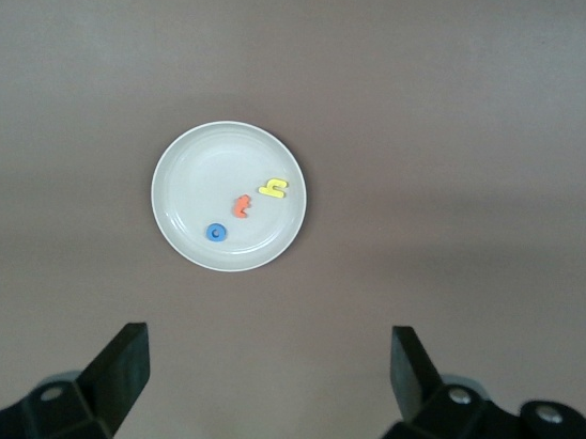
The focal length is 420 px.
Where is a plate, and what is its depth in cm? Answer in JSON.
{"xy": [228, 185], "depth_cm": 54.9}
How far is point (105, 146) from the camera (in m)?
0.543
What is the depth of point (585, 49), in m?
0.522
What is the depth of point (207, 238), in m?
0.561
